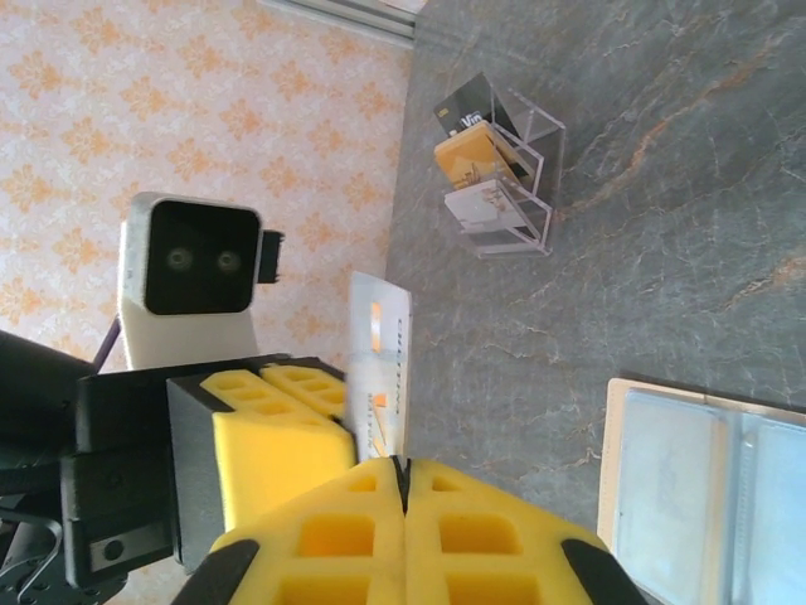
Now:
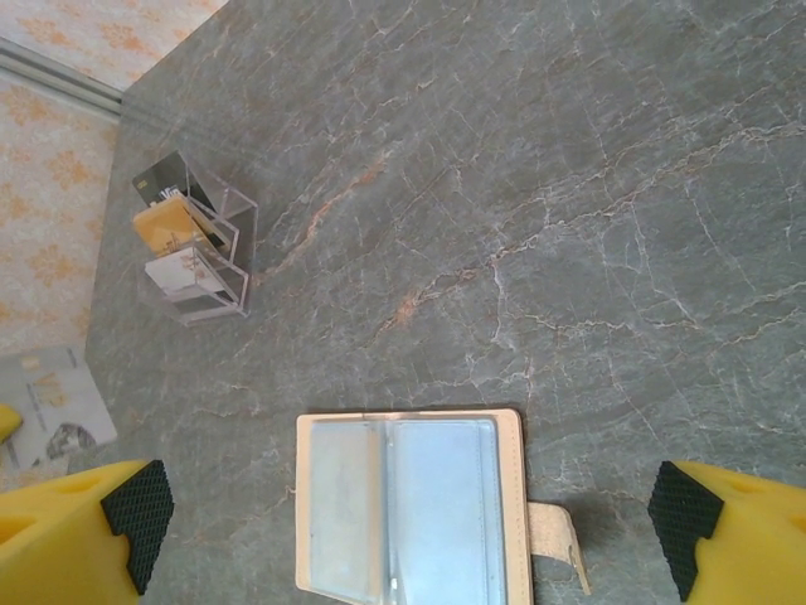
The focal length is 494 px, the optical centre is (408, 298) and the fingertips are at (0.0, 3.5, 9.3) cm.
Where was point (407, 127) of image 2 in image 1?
out of view
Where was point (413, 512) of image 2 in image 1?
[781, 538]
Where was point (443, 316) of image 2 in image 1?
out of view
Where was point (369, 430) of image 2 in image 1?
[715, 419]
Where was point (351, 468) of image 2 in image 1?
[684, 457]
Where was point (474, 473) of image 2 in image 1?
out of view
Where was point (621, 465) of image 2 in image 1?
out of view
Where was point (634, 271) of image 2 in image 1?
out of view
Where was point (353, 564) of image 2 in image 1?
[678, 566]
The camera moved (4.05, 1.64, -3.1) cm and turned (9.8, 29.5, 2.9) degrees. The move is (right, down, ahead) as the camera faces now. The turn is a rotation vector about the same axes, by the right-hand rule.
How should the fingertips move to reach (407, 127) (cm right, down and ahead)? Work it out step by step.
Same point in image 1: out of view, so can't triangulate
Estimated depth ≈ 30.9 cm
Right of the camera = (x − centre x) × depth ÷ focal length = (407 − 408) × 30.9 ÷ 494 = -0.1 cm
Down from the camera = (y − centre y) × depth ÷ focal length = (127 − 298) × 30.9 ÷ 494 = -10.7 cm
Offset = (right, down, depth) − fingertips = (-0.1, -10.7, 30.9) − (0.0, 3.5, 9.3) = (-0.1, -14.2, 21.6) cm
Between the fingers? no
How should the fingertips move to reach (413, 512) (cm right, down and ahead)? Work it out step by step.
Same point in image 1: (781, 538)
Lens distortion: small
With the camera's turn undone = (781, 538) rotated by (-9.8, -29.5, -2.9) degrees = (500, 576)
Parallax in x = 500 − 413 = 87 px
Pixels from centre = 500 − 408 = 92 px
Depth = (focal length × move right − pixels from centre × move ahead) ÷ parallax = (494 × 4.05 − 92 × (-3.1)) ÷ 87 = (2000.7 − (-285.2)) ÷ 87 = 2285.9 ÷ 87 = 26.3 cm
Right of the camera = (x − centre x) × depth ÷ focal length = (413 − 408) × 26.3 ÷ 494 = 0.3 cm
Down from the camera = (y − centre y) × depth ÷ focal length = (512 − 298) × 26.3 ÷ 494 = 11.4 cm
Offset = (right, down, depth) − fingertips = (0.3, 11.4, 26.3) − (0.0, 3.5, 9.3) = (0.3, 7.9, 17.0) cm
Between the fingers? no
